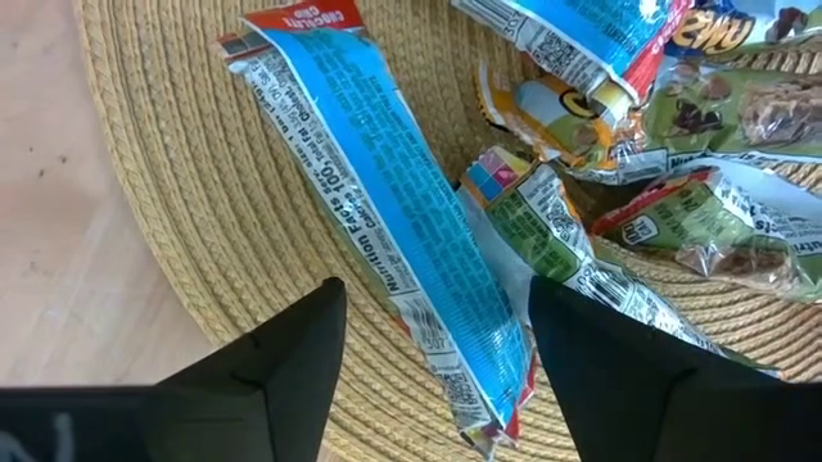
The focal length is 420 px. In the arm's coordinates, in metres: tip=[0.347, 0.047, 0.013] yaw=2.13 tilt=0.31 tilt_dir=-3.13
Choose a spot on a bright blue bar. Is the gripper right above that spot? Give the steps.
Bright blue bar: at (384, 204)
Going straight down, the gripper lands at: (448, 298)
Error right in the image ≈ -0.019 m
Error up in the image ≈ 0.025 m
Image right, in the arm's axes = (cos(yaw), sin(yaw)) = (cos(2.13), sin(2.13)) = (-0.531, 0.848)
Image up, in the arm's axes = (-sin(yaw), cos(yaw)) = (-0.848, -0.531)
Move = error right × image right + error up × image up = -0.019 × (-0.531, 0.848) + 0.025 × (-0.848, -0.531) = (-0.011, -0.029) m
Target = tip + move = (0.347, 0.047) + (-0.011, -0.029) = (0.336, 0.018) m
Length of the move = √((-0.011)² + (-0.029)²) = 0.031 m
Lined up (within 0.02 m)? 0.031 ≥ 0.02, so no
